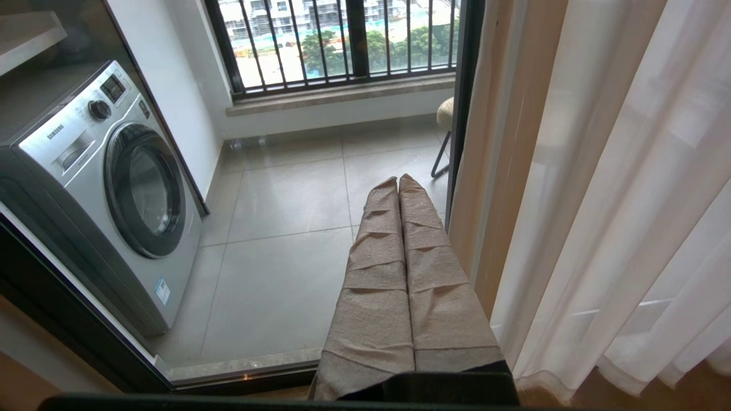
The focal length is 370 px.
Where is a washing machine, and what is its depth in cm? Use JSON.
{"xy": [95, 189], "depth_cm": 102.0}
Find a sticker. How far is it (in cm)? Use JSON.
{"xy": [161, 289], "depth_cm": 127.7}
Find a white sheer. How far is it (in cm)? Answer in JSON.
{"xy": [613, 303], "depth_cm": 78.0}
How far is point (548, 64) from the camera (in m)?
0.37
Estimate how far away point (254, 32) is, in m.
1.90
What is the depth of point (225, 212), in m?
1.77
